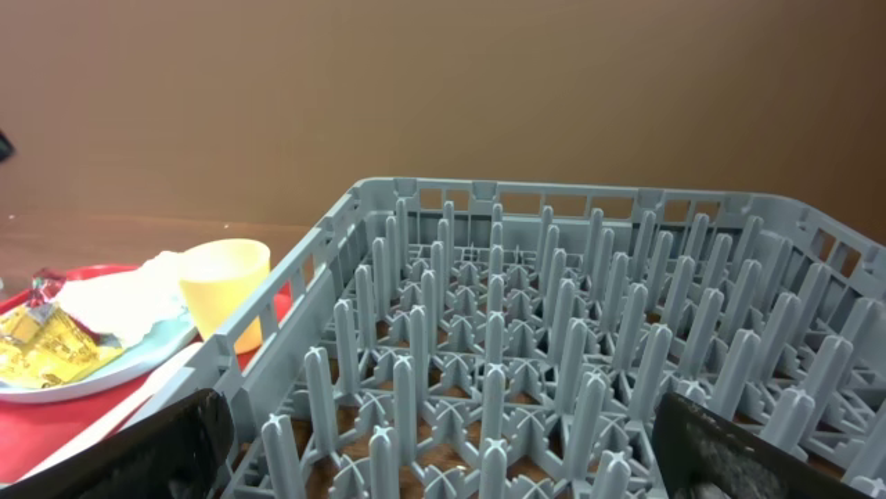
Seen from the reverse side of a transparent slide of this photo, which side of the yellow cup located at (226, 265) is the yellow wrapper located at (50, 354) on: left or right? right
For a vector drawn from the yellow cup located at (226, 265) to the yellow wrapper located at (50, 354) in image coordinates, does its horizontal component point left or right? left
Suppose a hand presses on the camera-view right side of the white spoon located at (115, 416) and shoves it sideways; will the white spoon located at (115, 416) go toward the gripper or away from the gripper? away from the gripper
